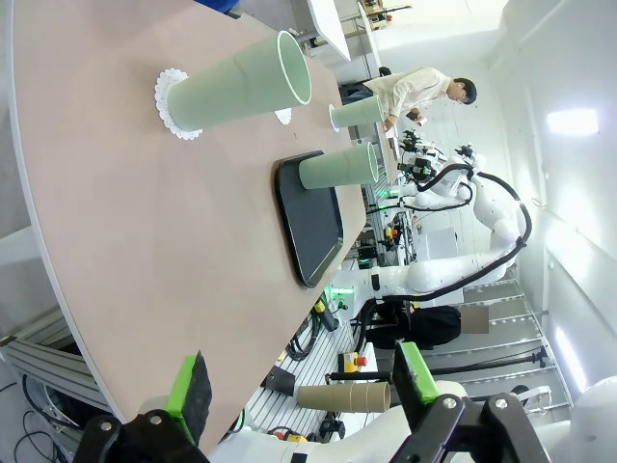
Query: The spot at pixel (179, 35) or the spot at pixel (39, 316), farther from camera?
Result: The spot at pixel (39, 316).
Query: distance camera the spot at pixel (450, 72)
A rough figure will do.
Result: 459cm.
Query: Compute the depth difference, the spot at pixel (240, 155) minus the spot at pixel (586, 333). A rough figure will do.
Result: -237cm.
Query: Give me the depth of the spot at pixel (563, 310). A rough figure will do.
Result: 356cm.
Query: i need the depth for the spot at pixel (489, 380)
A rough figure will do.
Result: 343cm.
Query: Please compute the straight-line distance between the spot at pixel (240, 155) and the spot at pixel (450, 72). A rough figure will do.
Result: 519cm.
